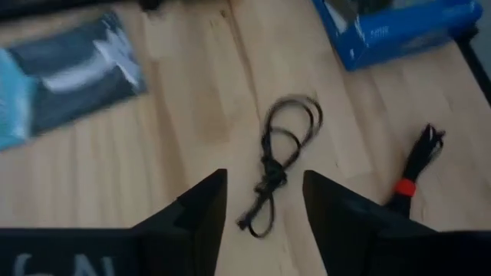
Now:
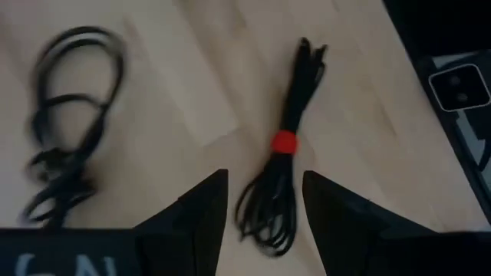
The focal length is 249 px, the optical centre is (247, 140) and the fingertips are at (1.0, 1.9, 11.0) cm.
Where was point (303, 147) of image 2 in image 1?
[418, 194]
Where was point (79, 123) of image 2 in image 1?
[284, 149]
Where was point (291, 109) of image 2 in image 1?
[413, 167]
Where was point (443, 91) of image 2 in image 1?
out of view
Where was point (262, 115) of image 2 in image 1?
[389, 167]
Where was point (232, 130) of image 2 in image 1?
[367, 173]
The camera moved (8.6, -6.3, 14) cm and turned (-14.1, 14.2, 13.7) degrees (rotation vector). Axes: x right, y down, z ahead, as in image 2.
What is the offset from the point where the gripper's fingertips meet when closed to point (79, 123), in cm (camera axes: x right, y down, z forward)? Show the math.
Match in image 1: (284, 149)
Lens distortion: small
Without the rotation = (284, 149) rotated by (14.1, -14.2, -13.7) degrees = (216, 86)
Shift in x = 216 - 79 = 137 px
Pixels from centre = 216 - 247 = -31 px
Depth = (focal length * move right - pixels from centre * move ahead) / shift = (249 * 8.6 - (-31) * 14) / 137 = (2141.4 - (-434)) / 137 = 2575.4 / 137 = 18.8 cm
Right of the camera = (x - centre x) * depth / focal length = (79 - 247) * 18.8 / 249 = -12.7 cm
Down from the camera = (y - centre y) * depth / focal length = (123 - 140) * 18.8 / 249 = -1.3 cm
From the fingertips = (right, down, depth) - fingertips = (-12.7, -1.3, 18.8) - (1.0, 1.9, 11.0) = (-13.7, -3.2, 7.8) cm
Between the fingers? no
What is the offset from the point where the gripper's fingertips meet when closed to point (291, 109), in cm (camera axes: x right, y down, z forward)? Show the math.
Match in image 1: (413, 167)
Lens distortion: small
Without the rotation = (413, 167) rotated by (14.1, -14.2, -13.7) degrees = (332, 77)
Shift in x = 332 - 291 = 41 px
Pixels from centre = 332 - 247 = 85 px
Depth = (focal length * move right - pixels from centre * move ahead) / shift = (249 * 8.6 - 85 * 14) / 41 = (2141.4 - 1190) / 41 = 951.4 / 41 = 23.2 cm
Right of the camera = (x - centre x) * depth / focal length = (291 - 247) * 23.2 / 249 = 4.1 cm
Down from the camera = (y - centre y) * depth / focal length = (109 - 140) * 23.2 / 249 = -2.9 cm
From the fingertips = (right, down, depth) - fingertips = (4.1, -2.9, 23.2) - (1.0, 1.9, 11.0) = (3.1, -4.8, 12.2) cm
Between the fingers? no
